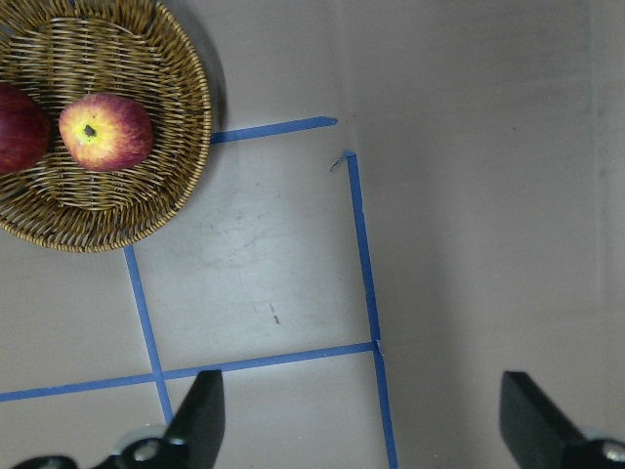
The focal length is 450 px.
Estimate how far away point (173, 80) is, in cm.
42.6
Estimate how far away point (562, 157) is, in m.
0.447
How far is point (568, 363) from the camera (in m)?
0.488
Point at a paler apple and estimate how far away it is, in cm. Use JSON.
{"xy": [104, 127], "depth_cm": 37.3}
